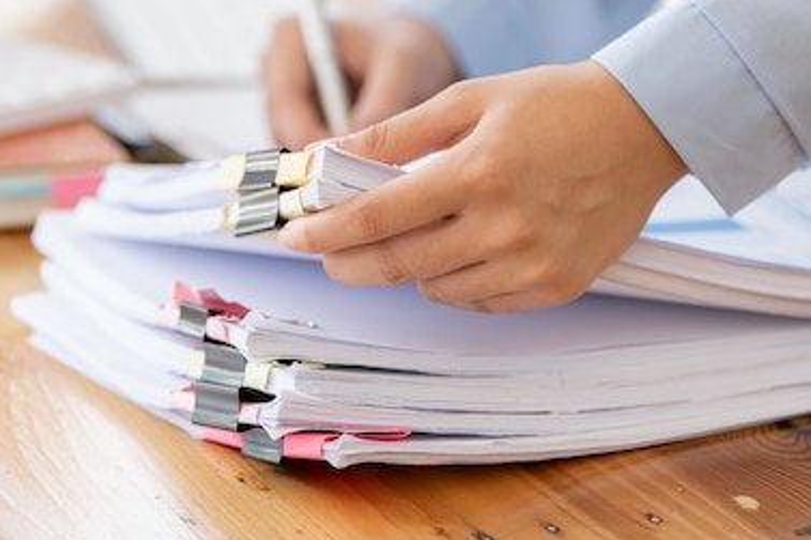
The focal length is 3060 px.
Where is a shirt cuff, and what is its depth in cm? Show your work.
Pixel: (704, 104)
Endpoints: (639, 24), (773, 183)
Size in pixels = √((773 − 639)² + (183 − 24)²) = 208 px
Actual size ≈ 8.7 cm
Depth = focal length × actual size / size in pixels = 3060 × 8.7 / 208 = 128.0 cm
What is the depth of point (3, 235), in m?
1.493
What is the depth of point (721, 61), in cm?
128.9
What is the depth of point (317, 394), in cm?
122.5
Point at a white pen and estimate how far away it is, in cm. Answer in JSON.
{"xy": [312, 16], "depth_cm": 161.2}
